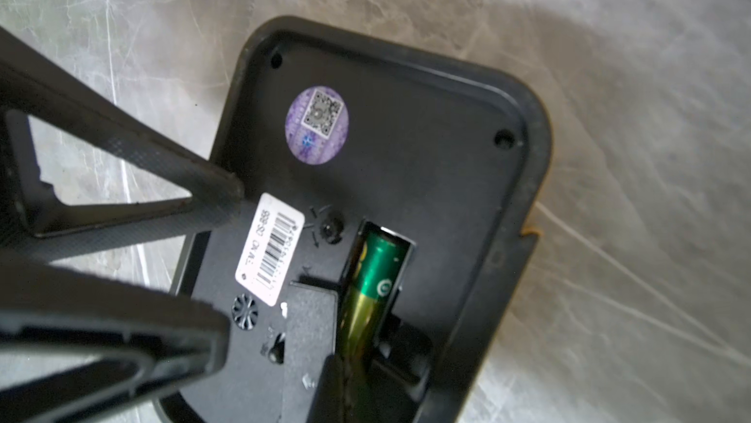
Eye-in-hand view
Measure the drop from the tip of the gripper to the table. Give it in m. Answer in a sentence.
The drop is 0.041 m.

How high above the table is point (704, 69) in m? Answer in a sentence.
It's 0.000 m up.

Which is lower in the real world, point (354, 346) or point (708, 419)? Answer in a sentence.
It's point (708, 419).

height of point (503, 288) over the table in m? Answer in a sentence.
It's 0.040 m up.

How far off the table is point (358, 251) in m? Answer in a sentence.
It's 0.036 m up.

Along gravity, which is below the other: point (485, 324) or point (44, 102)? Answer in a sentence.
Point (485, 324) is lower.

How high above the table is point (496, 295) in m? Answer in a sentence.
Its height is 0.040 m.

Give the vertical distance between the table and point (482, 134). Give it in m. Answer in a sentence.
It's 0.035 m up.

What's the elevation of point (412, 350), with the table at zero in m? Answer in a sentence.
Its height is 0.036 m.

